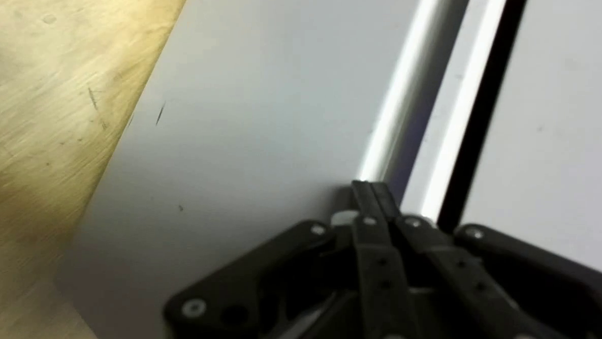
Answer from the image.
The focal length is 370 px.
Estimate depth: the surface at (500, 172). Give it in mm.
around 180 mm
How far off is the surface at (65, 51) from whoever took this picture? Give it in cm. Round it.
around 36 cm
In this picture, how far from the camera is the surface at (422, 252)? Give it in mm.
around 108 mm
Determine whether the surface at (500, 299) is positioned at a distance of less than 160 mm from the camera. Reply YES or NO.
YES
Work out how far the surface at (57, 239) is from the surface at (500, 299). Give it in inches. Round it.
around 16 in
